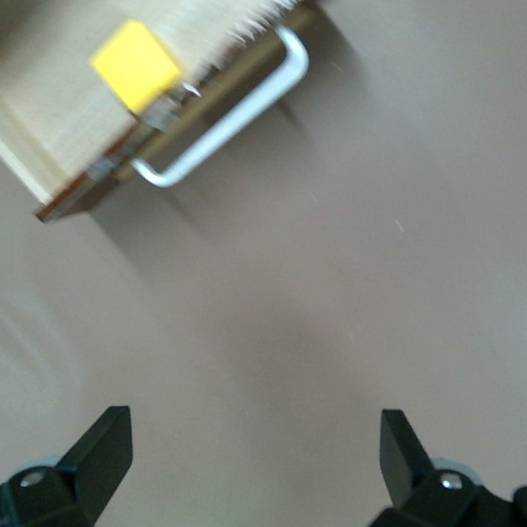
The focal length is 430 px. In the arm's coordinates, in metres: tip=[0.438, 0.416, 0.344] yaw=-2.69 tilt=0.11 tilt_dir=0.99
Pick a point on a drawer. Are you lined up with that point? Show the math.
Drawer: at (13, 70)
Going straight down, the gripper lands at: (304, 263)
Offset right in the picture: about -0.248 m
Offset up in the picture: about 0.195 m
Picture right, in the arm's axes = (cos(yaw), sin(yaw)) = (cos(-2.69), sin(-2.69)) = (-0.900, -0.436)
Picture up, in the arm's axes = (-sin(yaw), cos(yaw)) = (0.436, -0.900)
Move = offset right * picture right + offset up * picture up = -0.248 * (-0.900, -0.436) + 0.195 * (0.436, -0.900) = (0.308, -0.067) m
Goal = tip + move = (0.438, 0.416) + (0.308, -0.067) = (0.746, 0.349) m
Distance to move = sqrt(0.308^2 + (-0.067)^2) = 0.315 m
Lined up (within 0.02 m)? 0.315 >= 0.02, so no
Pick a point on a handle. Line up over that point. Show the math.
Handle: at (289, 74)
Going straight down, the gripper lands at: (304, 263)
Offset right in the picture: about -0.003 m
Offset up in the picture: about 0.176 m
Picture right, in the arm's axes = (cos(yaw), sin(yaw)) = (cos(-2.69), sin(-2.69)) = (-0.900, -0.436)
Picture up, in the arm's axes = (-sin(yaw), cos(yaw)) = (0.436, -0.900)
Move = offset right * picture right + offset up * picture up = -0.003 * (-0.900, -0.436) + 0.176 * (0.436, -0.900) = (0.079, -0.157) m
Goal = tip + move = (0.438, 0.416) + (0.079, -0.157) = (0.517, 0.259) m
Distance to move = sqrt(0.079^2 + (-0.157)^2) = 0.176 m
Lined up before the move (within 0.02 m)? 0.176 >= 0.02, so no
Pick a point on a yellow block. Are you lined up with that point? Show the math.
Yellow block: at (137, 66)
Going straight down, the gripper lands at: (304, 263)
Offset right in the picture: about -0.117 m
Offset up in the picture: about 0.181 m
Picture right, in the arm's axes = (cos(yaw), sin(yaw)) = (cos(-2.69), sin(-2.69)) = (-0.900, -0.436)
Picture up, in the arm's axes = (-sin(yaw), cos(yaw)) = (0.436, -0.900)
Move = offset right * picture right + offset up * picture up = -0.117 * (-0.900, -0.436) + 0.181 * (0.436, -0.900) = (0.184, -0.112) m
Goal = tip + move = (0.438, 0.416) + (0.184, -0.112) = (0.622, 0.304) m
Distance to move = sqrt(0.184^2 + (-0.112)^2) = 0.215 m
Lined up (within 0.02 m)? 0.215 >= 0.02, so no
